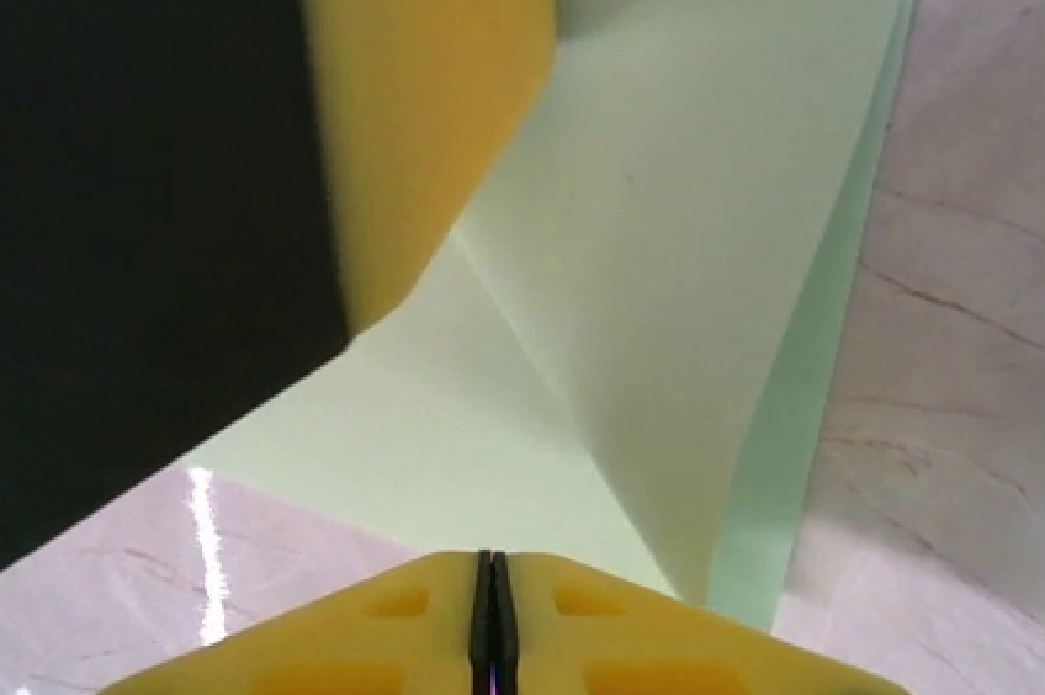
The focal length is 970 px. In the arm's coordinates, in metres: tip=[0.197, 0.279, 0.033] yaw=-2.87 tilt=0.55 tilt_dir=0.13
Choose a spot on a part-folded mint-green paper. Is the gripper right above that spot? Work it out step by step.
Part-folded mint-green paper: pixel (595, 390)
Spot straight below the gripper: (602, 463)
Gap right in the image ≈ -0.001 m
Gap up in the image ≈ 0.010 m
Image right, in the arm's axes = (cos(yaw), sin(yaw)) = (cos(-2.87), sin(-2.87)) = (-0.963, -0.268)
Image up, in the arm's axes = (-sin(yaw), cos(yaw)) = (0.268, -0.963)
Move = gap right × image right + gap up × image up = -0.001 × (-0.963, -0.268) + 0.010 × (0.268, -0.963) = (0.004, -0.009) m
Goal = tip + move = (0.197, 0.279) + (0.004, -0.009) = (0.201, 0.270) m
Distance to move = √(0.004² + (-0.009)²) = 0.010 m
Lined up (within 0.02 m)? 0.010 < 0.02, so yes
